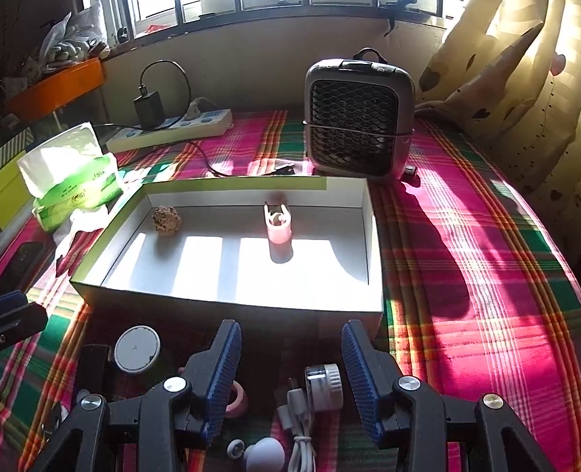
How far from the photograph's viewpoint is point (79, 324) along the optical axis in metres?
0.20

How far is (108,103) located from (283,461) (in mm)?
830

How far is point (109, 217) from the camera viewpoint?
0.32m

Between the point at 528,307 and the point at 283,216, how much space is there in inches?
9.17

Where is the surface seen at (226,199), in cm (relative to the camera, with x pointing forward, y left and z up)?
(29.7, 6.7, 3.9)

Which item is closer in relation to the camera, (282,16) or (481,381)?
(481,381)

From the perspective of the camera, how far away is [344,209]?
11.13 inches

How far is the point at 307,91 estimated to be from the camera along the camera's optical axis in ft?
0.93

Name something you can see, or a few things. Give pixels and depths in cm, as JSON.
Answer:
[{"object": "grey knob", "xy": [265, 457], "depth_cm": 11.2}, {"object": "pink clip", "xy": [279, 225], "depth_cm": 25.6}, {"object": "brown walnut", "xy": [166, 219], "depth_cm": 25.8}, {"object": "power strip", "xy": [169, 129], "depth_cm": 46.4}, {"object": "round white-lidded jar", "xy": [137, 348], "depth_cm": 15.3}, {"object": "white open box", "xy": [378, 263], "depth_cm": 18.8}]

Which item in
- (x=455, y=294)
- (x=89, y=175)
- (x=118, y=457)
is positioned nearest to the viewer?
(x=118, y=457)

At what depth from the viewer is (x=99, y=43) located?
0.47 meters

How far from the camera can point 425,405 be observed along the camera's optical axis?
0.208ft

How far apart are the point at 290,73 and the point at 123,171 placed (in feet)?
1.25

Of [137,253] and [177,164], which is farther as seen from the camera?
[177,164]

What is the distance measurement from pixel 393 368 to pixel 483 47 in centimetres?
60.6

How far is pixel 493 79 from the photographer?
1.183 feet

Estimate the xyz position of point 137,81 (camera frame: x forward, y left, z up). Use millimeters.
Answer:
(572, 371, 385)

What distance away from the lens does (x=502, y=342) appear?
0.16 m
